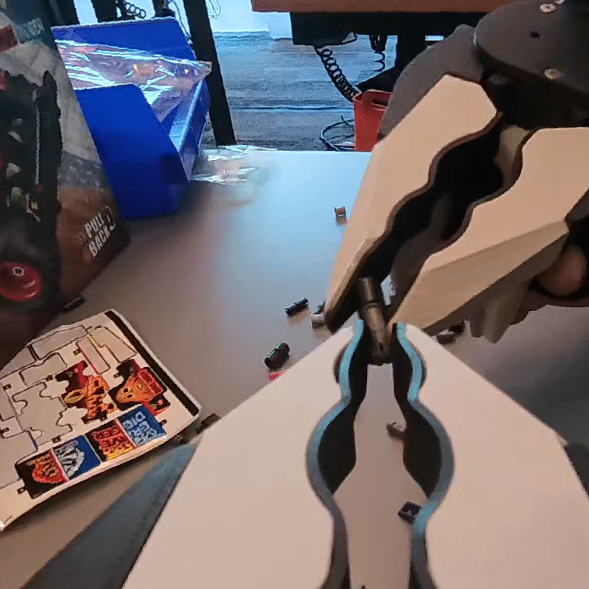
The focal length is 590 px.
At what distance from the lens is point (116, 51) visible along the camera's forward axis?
610 millimetres

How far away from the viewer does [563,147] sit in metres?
0.18

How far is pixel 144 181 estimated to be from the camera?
507 mm

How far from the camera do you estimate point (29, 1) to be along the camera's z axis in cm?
40.2

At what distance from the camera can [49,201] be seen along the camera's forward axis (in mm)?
416

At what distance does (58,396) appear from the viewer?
349mm
